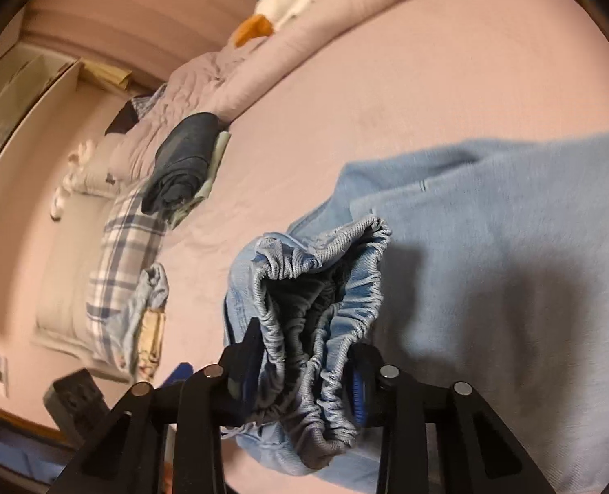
(1) Is the point at (352, 58) farther from the camera than the point at (410, 312)? Yes or no?
Solution: yes
(2) distance from the point at (358, 292) to the point at (105, 281)? (in inches) Leave out the unit.
Solution: 26.6
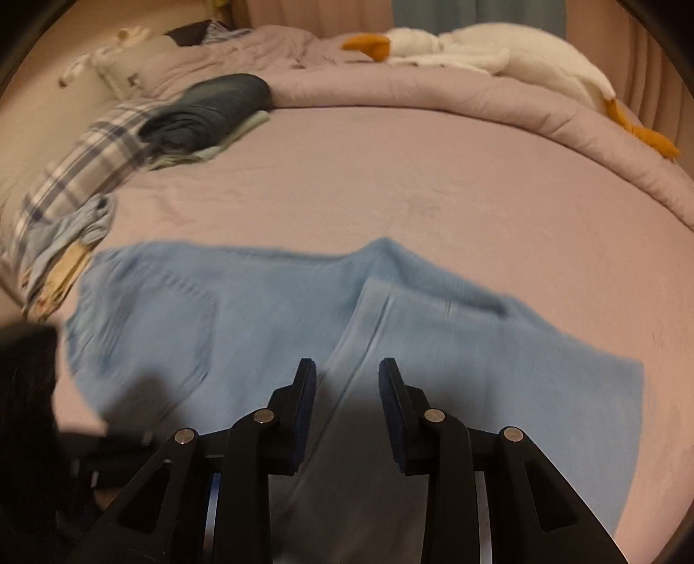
(3) Is the point at (190, 368) farther from the camera than the point at (149, 219)? Yes or no?
Solution: no
(4) distance from the point at (149, 219) to the point at (190, 368)? (in inches) Leave out the unit.
Solution: 9.9
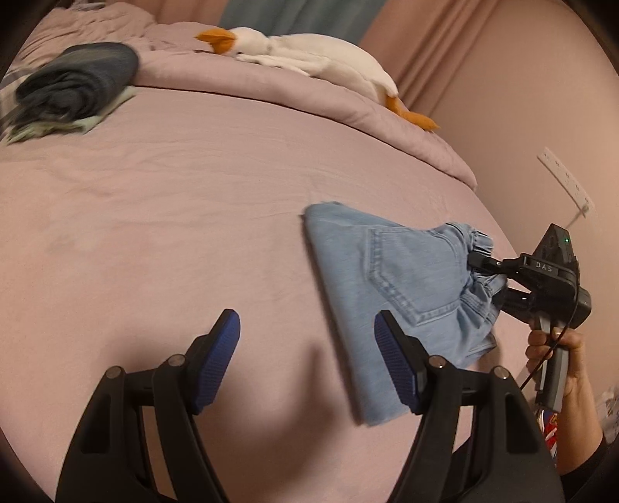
(5) Is the point at (292, 224) farther from the camera than the point at (356, 403)? Yes or no?
Solution: yes
(6) distance from the point at (292, 224) to the point at (378, 143)? (in inches) Leave out the unit.
Solution: 16.3
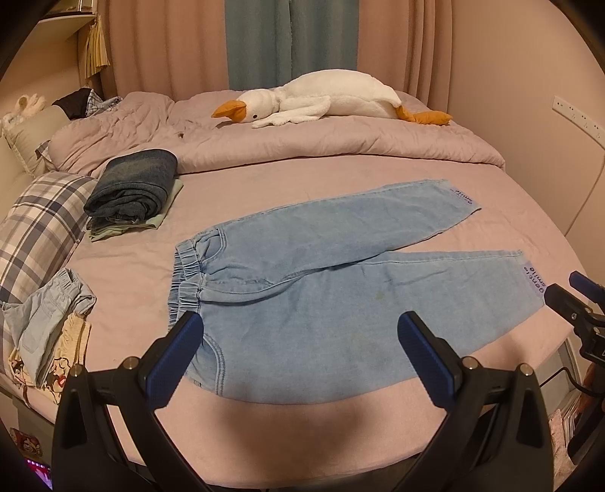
(7) Is the point at (158, 122) farther from the camera than the point at (395, 413)? Yes or no?
Solution: yes
(8) distance from the point at (161, 229) to the point at (400, 85)? (in inches) Leave out the unit.
Solution: 56.4
